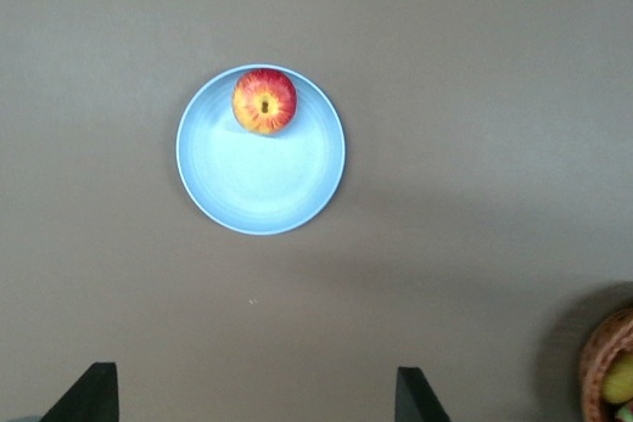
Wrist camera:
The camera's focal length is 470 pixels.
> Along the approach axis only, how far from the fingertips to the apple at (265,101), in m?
about 0.365 m
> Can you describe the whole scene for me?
A red and yellow apple sits near the top edge of a round light blue plate on a plain surface. Part of a brown woven basket with something yellow-green inside shows at the lower right. Two dark gripper fingers poke in from the bottom of the view.
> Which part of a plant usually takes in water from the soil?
The roots usually take in water from the soil.
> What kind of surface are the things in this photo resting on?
They are resting on a plain, smooth grey-brown surface.
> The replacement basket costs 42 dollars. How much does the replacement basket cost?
The replacement basket costs 42 dollars.
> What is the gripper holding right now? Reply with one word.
Nothing
